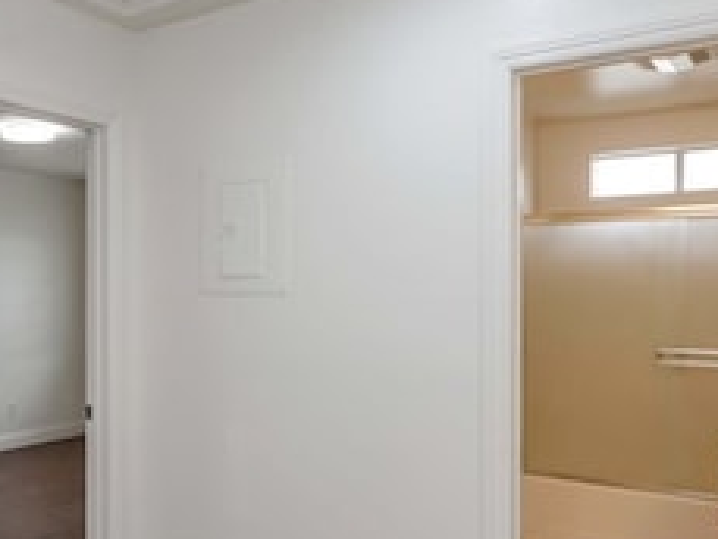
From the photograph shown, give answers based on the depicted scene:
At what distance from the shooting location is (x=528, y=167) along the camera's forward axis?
555cm

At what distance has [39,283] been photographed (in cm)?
707

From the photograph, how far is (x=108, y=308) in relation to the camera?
3.07 meters

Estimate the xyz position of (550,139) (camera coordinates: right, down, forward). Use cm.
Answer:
(108, -80, 558)

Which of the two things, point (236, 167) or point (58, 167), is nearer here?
point (236, 167)

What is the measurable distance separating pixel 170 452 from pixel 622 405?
2.79 metres

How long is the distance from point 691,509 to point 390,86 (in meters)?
3.00

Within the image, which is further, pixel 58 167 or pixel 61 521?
pixel 58 167

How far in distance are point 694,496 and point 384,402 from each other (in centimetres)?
256

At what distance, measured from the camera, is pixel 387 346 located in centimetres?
275

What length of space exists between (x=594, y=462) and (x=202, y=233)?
288 cm

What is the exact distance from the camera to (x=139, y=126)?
10.5ft

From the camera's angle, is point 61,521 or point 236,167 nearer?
point 236,167

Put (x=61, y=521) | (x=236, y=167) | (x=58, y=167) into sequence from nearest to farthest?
(x=236, y=167) → (x=61, y=521) → (x=58, y=167)

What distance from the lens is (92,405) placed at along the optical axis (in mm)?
3069

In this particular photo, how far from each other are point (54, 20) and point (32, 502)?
141 inches

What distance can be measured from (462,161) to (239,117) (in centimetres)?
86

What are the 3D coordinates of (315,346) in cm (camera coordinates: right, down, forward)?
(-18, 27, 288)

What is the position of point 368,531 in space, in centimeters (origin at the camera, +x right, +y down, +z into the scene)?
(0, 88, 278)

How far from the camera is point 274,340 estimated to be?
9.66ft

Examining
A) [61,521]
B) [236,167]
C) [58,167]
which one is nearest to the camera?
[236,167]

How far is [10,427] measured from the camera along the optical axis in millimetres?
6733

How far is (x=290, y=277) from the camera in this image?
2915 millimetres
